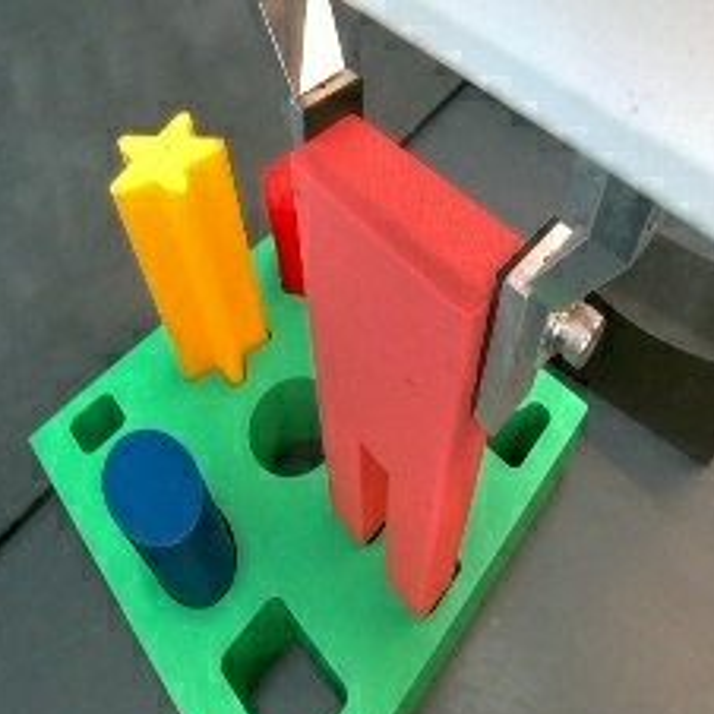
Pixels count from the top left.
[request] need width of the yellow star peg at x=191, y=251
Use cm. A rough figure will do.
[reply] 5
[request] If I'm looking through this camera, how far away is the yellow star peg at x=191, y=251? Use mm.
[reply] 239
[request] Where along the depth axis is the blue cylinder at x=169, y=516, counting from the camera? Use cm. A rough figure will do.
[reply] 20
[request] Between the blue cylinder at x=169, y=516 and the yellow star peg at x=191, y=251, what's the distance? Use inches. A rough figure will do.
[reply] 4
